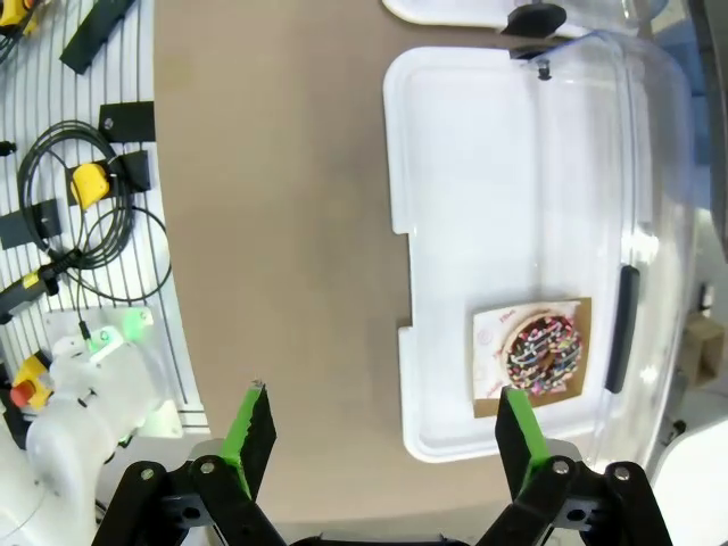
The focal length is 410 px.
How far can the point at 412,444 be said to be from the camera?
457 mm

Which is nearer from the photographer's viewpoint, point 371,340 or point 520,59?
point 520,59

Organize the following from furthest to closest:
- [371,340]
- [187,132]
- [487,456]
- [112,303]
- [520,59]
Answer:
1. [112,303]
2. [487,456]
3. [371,340]
4. [187,132]
5. [520,59]

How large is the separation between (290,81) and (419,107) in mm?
130

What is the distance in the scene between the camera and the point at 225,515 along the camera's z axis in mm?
78

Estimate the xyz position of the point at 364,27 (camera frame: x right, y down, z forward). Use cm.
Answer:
(0.0, -25.5, 35.9)

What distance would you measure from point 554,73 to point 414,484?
52.8cm

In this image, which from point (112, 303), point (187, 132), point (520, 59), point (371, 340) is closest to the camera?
point (520, 59)

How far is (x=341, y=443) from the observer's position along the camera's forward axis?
0.482 m

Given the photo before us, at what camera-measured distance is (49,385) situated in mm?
555

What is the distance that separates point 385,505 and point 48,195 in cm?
70.2

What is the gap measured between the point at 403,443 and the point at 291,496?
174 mm

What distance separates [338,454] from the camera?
1.594 feet

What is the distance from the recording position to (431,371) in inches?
17.74

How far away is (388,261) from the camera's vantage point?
424mm

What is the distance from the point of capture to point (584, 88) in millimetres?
374

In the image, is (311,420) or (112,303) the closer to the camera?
(311,420)

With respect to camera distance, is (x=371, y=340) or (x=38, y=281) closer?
(x=371, y=340)

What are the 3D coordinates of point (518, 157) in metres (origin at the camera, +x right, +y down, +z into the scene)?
(0.158, -0.129, 0.394)

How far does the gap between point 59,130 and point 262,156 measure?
38.8cm

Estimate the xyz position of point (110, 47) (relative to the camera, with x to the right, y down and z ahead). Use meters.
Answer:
(-0.387, -0.359, 0.470)

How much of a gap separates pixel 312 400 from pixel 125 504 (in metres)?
0.396

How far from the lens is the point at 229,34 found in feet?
1.164
